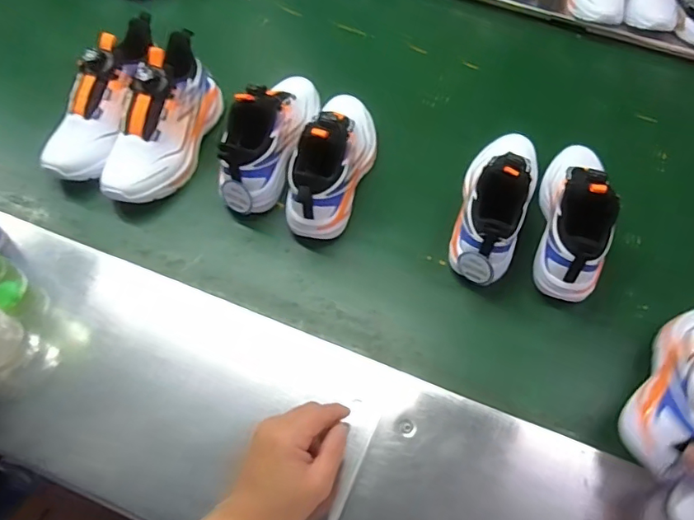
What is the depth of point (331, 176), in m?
0.663
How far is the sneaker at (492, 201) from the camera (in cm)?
68.1
